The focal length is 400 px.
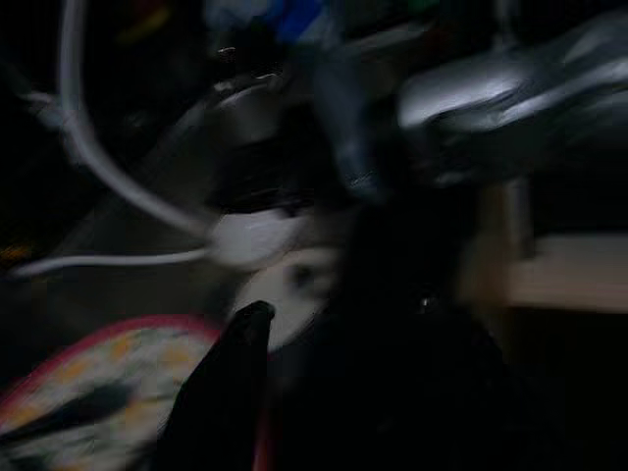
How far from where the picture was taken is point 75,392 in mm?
229

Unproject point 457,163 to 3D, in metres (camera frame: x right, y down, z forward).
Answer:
(0.071, -0.037, 0.203)

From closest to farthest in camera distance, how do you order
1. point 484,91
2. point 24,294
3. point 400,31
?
point 484,91
point 24,294
point 400,31

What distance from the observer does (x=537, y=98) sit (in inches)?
6.86

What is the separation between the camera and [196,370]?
3.12 inches

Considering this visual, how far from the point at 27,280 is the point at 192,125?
0.32m

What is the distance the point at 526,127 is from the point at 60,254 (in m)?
0.49

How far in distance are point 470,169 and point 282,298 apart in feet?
1.26

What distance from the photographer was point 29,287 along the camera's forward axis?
42.9 cm

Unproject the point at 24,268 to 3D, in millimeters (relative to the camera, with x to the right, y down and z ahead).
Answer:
(-322, 36, 429)

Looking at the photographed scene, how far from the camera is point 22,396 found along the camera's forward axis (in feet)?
0.77

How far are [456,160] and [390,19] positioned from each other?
482mm

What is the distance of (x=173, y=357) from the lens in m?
0.23

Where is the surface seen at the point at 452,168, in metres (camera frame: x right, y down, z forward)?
(0.070, -0.035, 0.206)

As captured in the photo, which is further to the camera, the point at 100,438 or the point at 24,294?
the point at 24,294

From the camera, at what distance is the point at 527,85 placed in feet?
0.58

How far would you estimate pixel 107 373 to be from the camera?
9.08 inches

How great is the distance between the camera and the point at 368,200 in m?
0.23

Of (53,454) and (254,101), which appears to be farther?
(254,101)

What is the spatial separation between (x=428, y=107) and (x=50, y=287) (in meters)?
0.45

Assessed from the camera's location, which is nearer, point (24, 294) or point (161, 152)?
point (24, 294)

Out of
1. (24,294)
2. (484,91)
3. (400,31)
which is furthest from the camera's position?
(400,31)

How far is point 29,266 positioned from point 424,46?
1.843 feet
